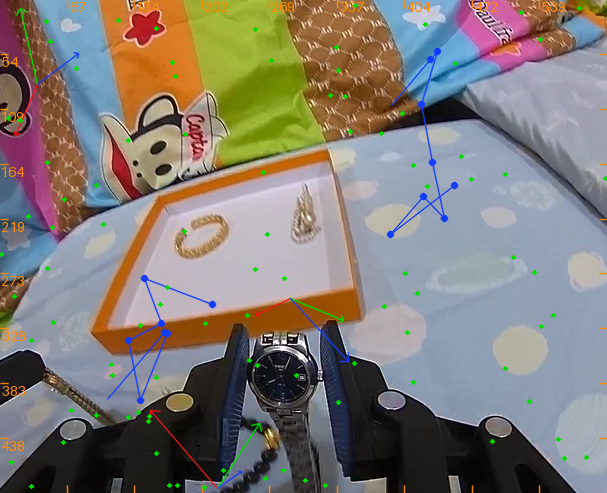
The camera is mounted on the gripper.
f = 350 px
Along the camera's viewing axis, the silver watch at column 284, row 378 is 105mm out.
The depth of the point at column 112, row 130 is 464mm.
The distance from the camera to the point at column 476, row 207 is 279mm.
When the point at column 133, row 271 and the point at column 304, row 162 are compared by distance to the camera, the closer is the point at column 133, row 271.
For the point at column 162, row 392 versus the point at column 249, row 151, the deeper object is the point at column 249, row 151.
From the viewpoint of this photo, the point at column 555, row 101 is 315mm away.
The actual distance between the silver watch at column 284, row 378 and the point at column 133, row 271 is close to 266mm.
